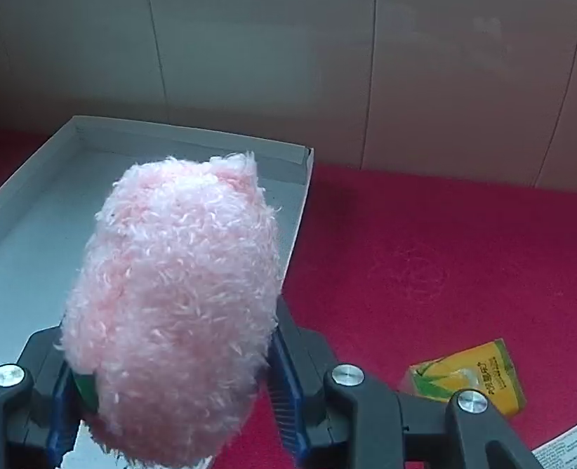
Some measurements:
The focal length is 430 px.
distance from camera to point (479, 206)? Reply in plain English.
Estimated at 39.2 cm.

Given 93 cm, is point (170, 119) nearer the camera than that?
Yes

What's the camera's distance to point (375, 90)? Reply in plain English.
Close to 36.8 cm.

